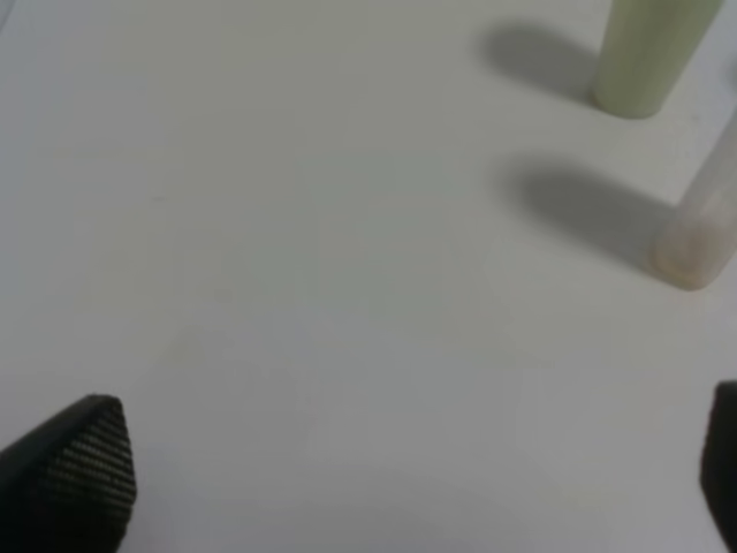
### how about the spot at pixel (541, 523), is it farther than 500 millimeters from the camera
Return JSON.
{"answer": false}

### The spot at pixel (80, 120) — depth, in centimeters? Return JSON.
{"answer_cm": 45.8}

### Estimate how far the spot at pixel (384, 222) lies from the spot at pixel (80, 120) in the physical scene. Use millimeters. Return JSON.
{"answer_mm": 214}

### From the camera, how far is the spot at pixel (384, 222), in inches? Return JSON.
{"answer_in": 16.0}

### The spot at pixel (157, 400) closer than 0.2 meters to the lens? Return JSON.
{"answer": false}

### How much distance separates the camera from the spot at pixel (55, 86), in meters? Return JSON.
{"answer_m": 0.480}

